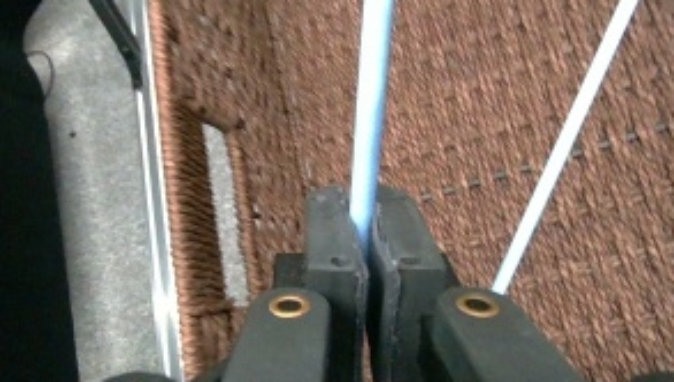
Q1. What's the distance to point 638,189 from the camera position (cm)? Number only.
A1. 23.0

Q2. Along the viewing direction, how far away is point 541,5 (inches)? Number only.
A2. 10.2

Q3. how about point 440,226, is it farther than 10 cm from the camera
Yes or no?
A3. Yes

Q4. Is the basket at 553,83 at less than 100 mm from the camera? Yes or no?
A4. No

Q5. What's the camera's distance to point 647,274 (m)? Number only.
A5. 0.223

